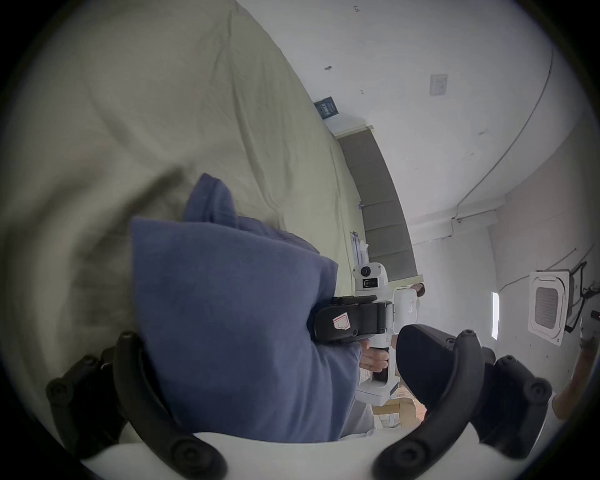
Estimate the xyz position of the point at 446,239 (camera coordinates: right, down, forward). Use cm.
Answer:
(270.5, -2.1, 257.9)

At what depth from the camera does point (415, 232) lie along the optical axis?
280.8 centimetres

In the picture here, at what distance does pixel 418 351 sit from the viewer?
6.1 cm

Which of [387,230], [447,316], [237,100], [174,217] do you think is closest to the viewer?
[174,217]

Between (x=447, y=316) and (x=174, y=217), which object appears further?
(x=447, y=316)

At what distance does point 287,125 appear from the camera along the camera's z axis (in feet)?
0.863

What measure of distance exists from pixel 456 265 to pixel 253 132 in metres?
3.740

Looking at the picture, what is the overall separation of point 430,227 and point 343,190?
300.8 cm

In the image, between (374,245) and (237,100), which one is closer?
(237,100)

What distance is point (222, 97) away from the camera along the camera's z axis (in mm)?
112

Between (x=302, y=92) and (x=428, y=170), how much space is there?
2.184 meters

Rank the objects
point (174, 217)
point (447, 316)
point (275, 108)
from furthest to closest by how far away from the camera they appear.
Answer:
point (447, 316), point (275, 108), point (174, 217)

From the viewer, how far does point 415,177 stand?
2.001m

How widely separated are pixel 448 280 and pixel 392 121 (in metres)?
2.885

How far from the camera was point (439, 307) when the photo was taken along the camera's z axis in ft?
7.919

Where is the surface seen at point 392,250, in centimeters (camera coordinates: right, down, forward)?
(54.4, 5.8, 96.1)

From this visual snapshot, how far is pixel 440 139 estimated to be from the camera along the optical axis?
4.222ft

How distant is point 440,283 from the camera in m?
2.496

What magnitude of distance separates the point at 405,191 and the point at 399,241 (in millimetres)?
1649

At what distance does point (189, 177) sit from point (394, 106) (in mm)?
1545

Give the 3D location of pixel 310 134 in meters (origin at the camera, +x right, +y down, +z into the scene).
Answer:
(0.027, -0.280, 0.417)

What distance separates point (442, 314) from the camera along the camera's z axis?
7.734 ft

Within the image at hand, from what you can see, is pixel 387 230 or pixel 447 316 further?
pixel 447 316
